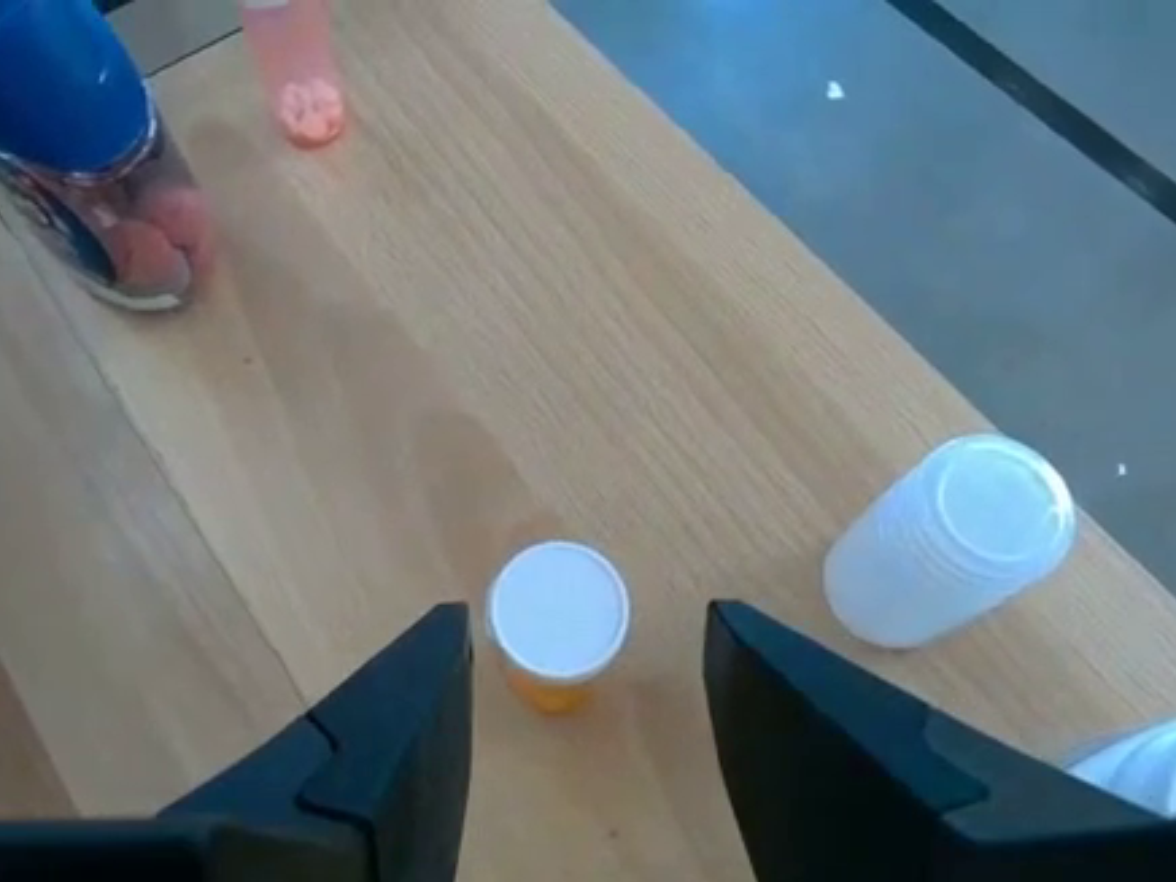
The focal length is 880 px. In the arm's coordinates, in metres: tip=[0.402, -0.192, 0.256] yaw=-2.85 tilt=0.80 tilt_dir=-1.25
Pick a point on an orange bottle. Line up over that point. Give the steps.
Orange bottle: at (556, 621)
Where the gripper would land: (578, 765)
Error right in the image ≈ -0.005 m
Error up in the image ≈ 0.017 m
Image right, in the arm's axes = (cos(yaw), sin(yaw)) = (cos(-2.85), sin(-2.85)) = (-0.958, -0.287)
Image up, in the arm's axes = (-sin(yaw), cos(yaw)) = (0.287, -0.958)
Move = error right × image right + error up × image up = -0.005 × (-0.958, -0.287) + 0.017 × (0.287, -0.958) = (0.010, -0.015) m
New position = tip + move = (0.402, -0.192) + (0.010, -0.015) = (0.412, -0.207) m
Length of the move = √(0.010² + (-0.015)²) = 0.018 m
Lined up to begin with (within 0.02 m)? 0.018 < 0.02, so yes
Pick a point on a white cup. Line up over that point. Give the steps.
White cup: at (953, 535)
Where the gripper would land: (578, 765)
Error right in the image ≈ 0.073 m
Error up in the image ≈ 0.035 m
Image right, in the arm's axes = (cos(yaw), sin(yaw)) = (cos(-2.85), sin(-2.85)) = (-0.958, -0.287)
Image up, in the arm's axes = (-sin(yaw), cos(yaw)) = (0.287, -0.958)
Move = error right × image right + error up × image up = 0.073 × (-0.958, -0.287) + 0.035 × (0.287, -0.958) = (-0.060, -0.054) m
New position = tip + move = (0.402, -0.192) + (-0.060, -0.054) = (0.342, -0.246) m
Length of the move = √((-0.060)² + (-0.054)²) = 0.081 m
Lined up to begin with (within 0.02 m)? 0.081 ≥ 0.02, so no
